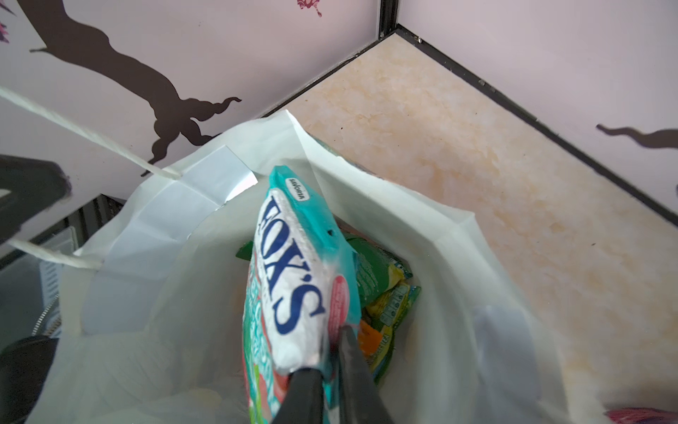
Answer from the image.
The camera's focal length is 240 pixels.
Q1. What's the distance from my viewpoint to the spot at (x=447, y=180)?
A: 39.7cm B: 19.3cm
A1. A

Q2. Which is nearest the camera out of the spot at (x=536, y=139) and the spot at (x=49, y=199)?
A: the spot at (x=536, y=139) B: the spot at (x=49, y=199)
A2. B

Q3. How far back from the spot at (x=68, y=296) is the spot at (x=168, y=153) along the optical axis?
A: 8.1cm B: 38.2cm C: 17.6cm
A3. B

